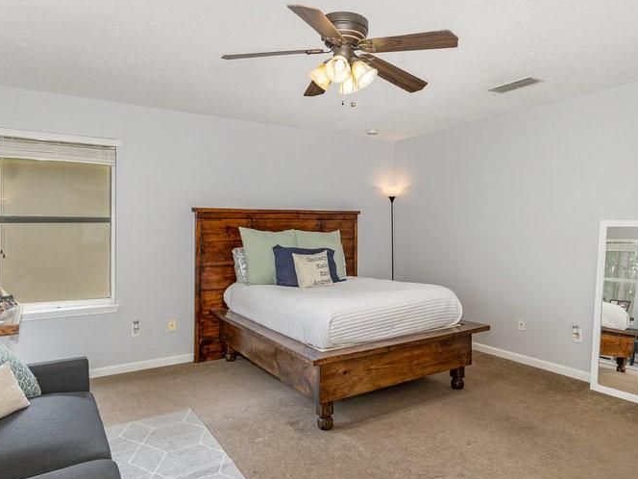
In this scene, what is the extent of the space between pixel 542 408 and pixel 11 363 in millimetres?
3260

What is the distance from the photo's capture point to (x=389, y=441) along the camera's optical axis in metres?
2.81

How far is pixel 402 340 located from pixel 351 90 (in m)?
1.84

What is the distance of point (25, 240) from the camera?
4.12m

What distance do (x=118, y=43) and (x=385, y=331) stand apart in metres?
2.51

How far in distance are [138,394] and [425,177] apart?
12.2ft

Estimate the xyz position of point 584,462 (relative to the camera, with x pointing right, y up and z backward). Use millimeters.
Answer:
(1461, -1223, -2496)

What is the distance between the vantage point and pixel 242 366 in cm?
445

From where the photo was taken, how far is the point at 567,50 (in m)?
2.94

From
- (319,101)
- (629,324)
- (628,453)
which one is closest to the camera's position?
(628,453)

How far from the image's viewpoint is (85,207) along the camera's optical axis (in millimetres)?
4338

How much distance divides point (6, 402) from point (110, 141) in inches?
107

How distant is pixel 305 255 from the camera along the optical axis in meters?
4.47

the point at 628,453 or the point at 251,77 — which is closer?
the point at 628,453

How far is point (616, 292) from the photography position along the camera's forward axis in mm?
3589

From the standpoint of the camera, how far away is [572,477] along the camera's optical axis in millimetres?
2345

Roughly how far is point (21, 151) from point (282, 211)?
2306mm

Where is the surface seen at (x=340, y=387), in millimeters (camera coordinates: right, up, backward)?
(146, -966, -3074)

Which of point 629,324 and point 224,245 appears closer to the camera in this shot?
point 629,324

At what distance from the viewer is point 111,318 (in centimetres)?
431

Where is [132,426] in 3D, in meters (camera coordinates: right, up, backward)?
(-1.21, -1.22, -3.14)

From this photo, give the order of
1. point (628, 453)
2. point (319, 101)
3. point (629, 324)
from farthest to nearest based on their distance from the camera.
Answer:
point (319, 101)
point (629, 324)
point (628, 453)

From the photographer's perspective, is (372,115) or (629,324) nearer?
(629,324)
